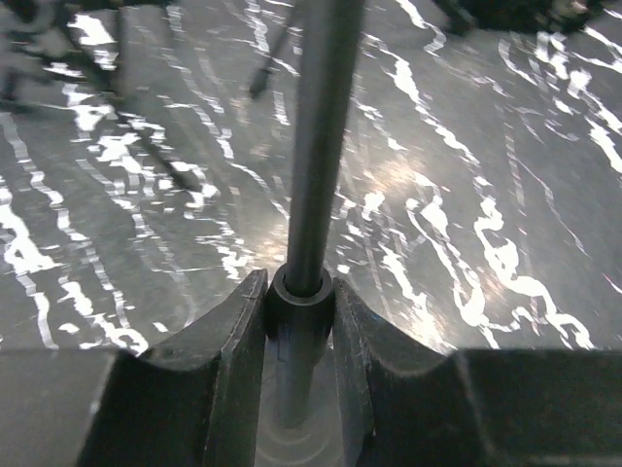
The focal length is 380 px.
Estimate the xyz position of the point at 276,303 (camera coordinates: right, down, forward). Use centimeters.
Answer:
(-0.9, 2.1, 12.2)

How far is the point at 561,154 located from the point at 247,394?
0.311m

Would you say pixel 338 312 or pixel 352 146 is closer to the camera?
pixel 338 312

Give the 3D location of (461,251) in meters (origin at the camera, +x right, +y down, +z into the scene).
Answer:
(0.119, 0.011, 0.286)

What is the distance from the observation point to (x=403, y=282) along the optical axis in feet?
0.935

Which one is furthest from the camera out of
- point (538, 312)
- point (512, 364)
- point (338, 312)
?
point (538, 312)

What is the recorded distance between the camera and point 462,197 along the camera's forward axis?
289mm

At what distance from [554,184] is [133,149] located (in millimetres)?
326

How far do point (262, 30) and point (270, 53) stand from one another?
2.1 cm

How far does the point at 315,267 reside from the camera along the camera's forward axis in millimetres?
111

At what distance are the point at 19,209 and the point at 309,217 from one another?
11.69 inches

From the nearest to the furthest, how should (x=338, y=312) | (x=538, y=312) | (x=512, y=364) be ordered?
(x=512, y=364)
(x=338, y=312)
(x=538, y=312)

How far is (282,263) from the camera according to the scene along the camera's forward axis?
0.287m

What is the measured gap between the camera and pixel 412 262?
0.286m

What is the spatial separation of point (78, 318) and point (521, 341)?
0.333 metres

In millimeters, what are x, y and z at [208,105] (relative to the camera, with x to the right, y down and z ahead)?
(-75, -102, 297)

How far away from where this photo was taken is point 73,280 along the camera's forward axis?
0.941ft

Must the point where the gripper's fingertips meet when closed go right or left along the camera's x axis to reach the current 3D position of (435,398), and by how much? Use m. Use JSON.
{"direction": "right", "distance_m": 0.016}

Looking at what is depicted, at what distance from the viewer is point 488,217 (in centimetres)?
28.8

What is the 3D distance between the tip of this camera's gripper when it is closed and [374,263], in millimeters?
148

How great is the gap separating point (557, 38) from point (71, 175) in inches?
15.66

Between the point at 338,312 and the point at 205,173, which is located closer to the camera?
the point at 338,312

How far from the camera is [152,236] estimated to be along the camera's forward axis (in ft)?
0.949

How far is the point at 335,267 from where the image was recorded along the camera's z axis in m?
0.286

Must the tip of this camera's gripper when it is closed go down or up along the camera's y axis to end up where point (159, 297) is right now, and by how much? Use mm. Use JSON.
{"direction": "down", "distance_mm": 27}

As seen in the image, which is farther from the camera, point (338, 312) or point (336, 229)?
point (336, 229)

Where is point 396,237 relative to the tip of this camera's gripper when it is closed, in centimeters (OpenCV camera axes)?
(7.1, -1.7, 13.8)
